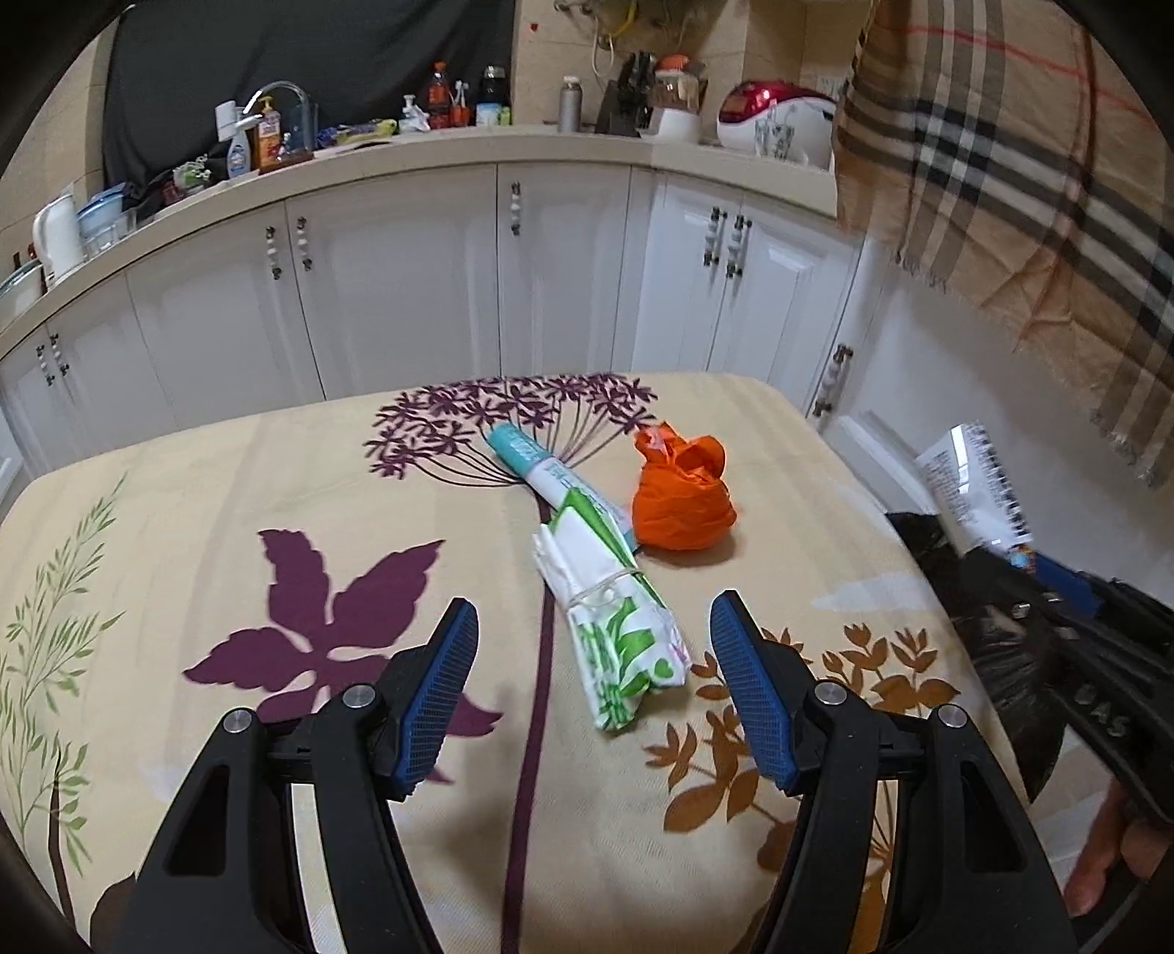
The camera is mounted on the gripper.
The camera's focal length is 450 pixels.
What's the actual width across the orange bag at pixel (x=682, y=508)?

3.5 centimeters

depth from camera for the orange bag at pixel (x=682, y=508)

16.8 centimeters

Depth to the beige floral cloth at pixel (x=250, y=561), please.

16.3 centimeters

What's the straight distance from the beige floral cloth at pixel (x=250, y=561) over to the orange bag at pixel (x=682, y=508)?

19.5 centimeters

